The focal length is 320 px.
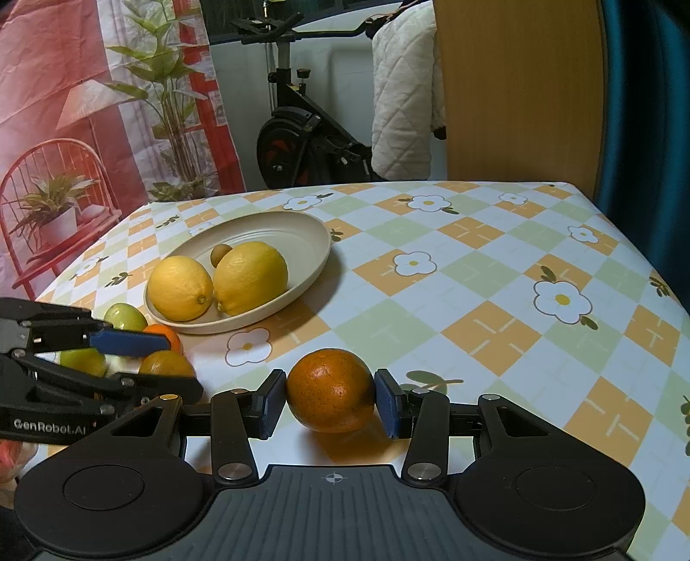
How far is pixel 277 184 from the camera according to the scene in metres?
1.454

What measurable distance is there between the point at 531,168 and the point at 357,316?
18.89 inches

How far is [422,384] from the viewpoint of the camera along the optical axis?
19.1 centimetres

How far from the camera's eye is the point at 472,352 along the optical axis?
201 mm

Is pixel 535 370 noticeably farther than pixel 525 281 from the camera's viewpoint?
No

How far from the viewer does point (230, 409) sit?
3.33 inches

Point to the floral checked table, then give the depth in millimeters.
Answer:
(474, 268), 271 millimeters

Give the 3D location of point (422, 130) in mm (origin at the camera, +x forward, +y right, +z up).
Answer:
(697, 228, 424)

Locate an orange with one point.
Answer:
(329, 390)

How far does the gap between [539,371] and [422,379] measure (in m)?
0.081

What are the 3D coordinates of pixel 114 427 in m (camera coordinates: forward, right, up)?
(0.064, -0.055, -0.032)

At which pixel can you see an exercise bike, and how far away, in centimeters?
[298,138], 117.7 centimeters

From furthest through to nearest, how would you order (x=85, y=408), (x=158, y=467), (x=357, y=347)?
(x=357, y=347) > (x=85, y=408) > (x=158, y=467)

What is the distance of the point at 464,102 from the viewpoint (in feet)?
1.559

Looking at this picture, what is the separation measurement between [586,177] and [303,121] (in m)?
1.037

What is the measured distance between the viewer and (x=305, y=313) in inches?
10.35

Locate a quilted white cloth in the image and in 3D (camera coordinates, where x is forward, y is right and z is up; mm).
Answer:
(403, 99), at (650, 174, 485)

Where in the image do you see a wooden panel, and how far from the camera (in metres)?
[517, 95], 0.397 metres

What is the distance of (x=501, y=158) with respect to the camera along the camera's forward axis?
0.497 meters

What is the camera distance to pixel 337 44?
109.0 cm

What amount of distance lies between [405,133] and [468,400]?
719 millimetres

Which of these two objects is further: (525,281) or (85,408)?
(525,281)
